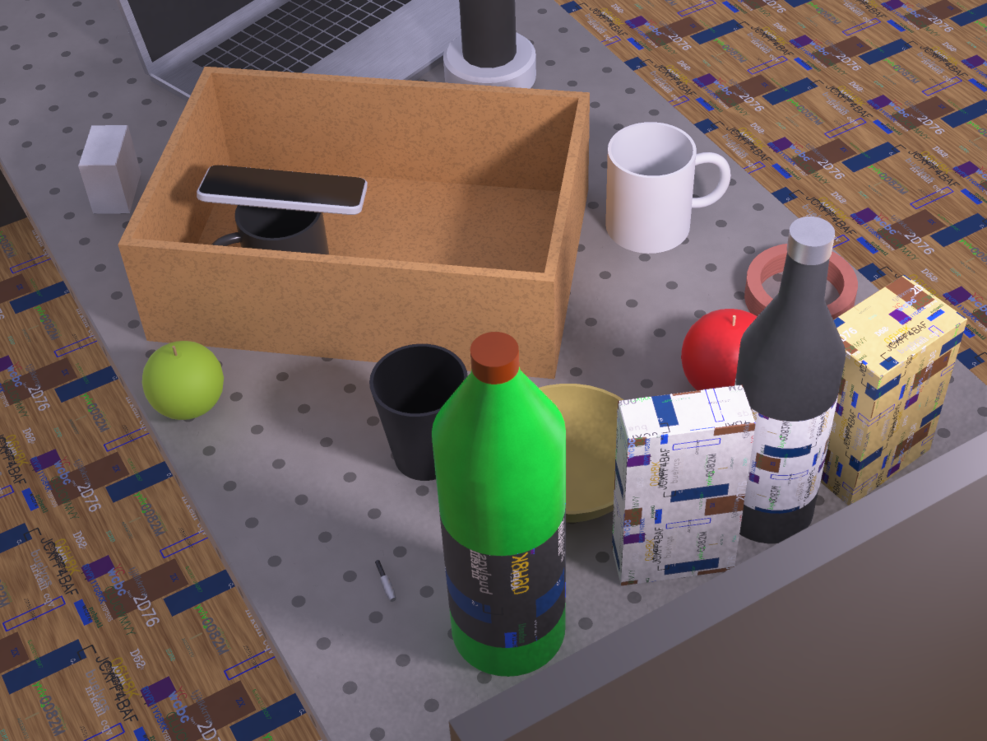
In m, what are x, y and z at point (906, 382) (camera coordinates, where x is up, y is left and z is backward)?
(-0.009, -0.316, -1.122)

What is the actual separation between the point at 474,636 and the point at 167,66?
33.19 inches

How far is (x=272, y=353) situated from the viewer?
1.34 meters

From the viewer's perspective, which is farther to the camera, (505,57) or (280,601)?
(505,57)

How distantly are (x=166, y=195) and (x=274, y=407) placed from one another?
0.23 m

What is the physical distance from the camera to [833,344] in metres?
1.04

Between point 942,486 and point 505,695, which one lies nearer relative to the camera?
point 505,695

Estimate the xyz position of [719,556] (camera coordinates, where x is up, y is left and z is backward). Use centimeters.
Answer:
(-14.4, -17.6, -114.4)

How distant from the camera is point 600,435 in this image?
124.2 cm

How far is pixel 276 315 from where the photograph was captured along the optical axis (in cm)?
130.5

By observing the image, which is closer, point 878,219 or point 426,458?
point 426,458

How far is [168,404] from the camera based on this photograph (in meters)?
1.25

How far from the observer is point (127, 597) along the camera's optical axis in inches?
77.10

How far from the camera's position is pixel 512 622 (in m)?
1.05

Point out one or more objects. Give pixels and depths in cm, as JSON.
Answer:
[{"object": "box", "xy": [109, 169], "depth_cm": 143.8}, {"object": "mug", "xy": [657, 199], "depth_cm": 136.5}]

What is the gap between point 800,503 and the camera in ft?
3.76

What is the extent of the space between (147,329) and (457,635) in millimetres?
447

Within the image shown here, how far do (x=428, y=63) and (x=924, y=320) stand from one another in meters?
0.70
